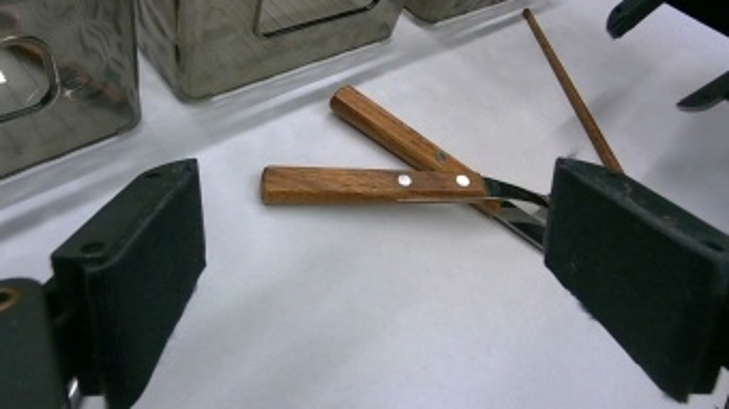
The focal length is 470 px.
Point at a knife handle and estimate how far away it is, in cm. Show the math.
Position in the image: (292, 185)
Edge pixels: (262, 186), (483, 186)
Apparent size = 483 − 262 = 221 px
Real size ≈ 9.9 cm
Depth = focal length × real size / apparent size = 470 × 9.9 / 221 = 21.1 cm
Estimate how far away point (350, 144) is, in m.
0.235
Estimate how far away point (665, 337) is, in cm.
6.9
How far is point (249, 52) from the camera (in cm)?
22.2
